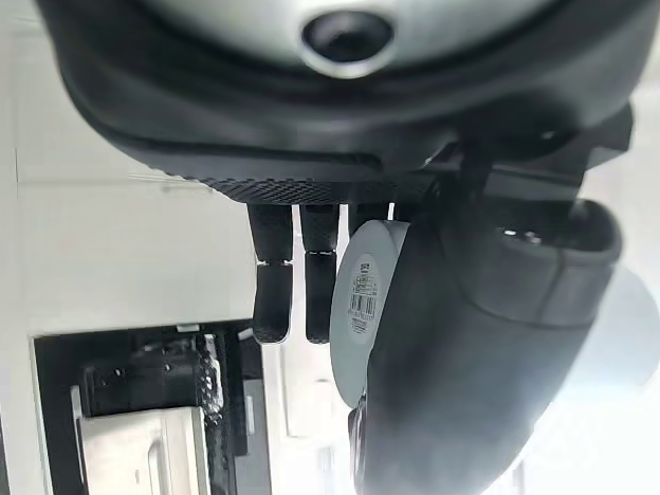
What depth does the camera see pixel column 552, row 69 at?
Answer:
Maybe 4.5 cm.
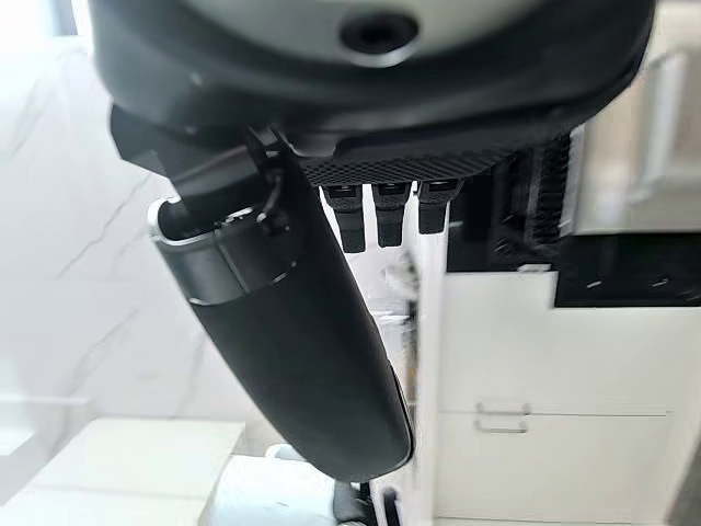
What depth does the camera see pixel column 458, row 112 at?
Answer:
Maybe 4.9 cm.
